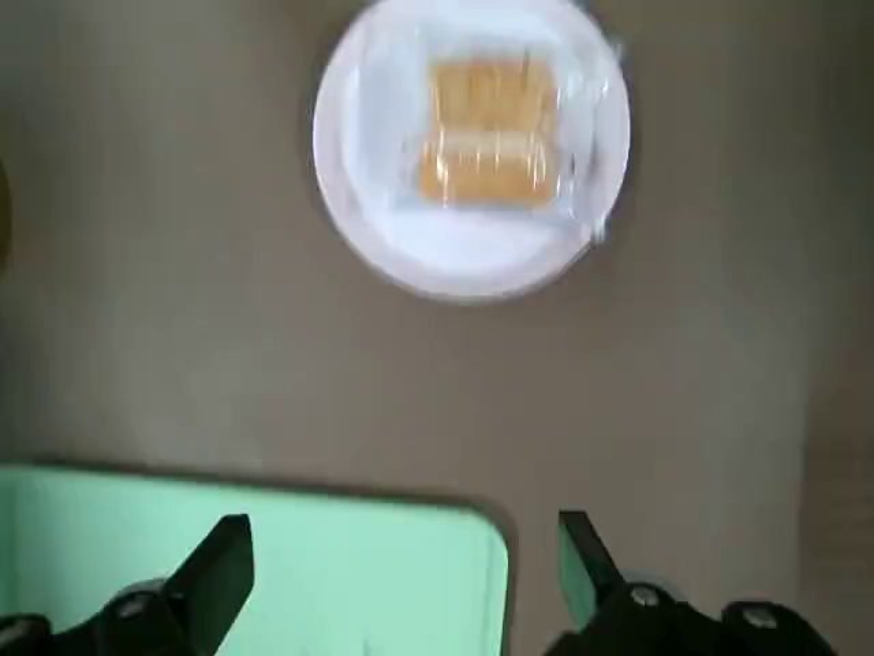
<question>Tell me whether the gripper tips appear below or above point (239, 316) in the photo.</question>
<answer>Below.</answer>
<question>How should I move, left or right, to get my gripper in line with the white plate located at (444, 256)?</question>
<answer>Right.</answer>
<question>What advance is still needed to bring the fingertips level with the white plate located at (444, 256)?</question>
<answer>Around 0.186 m.</answer>
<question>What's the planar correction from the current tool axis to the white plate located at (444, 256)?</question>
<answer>0.011 m right, 0.080 m up.</answer>
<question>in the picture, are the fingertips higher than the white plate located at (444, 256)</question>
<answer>No.</answer>
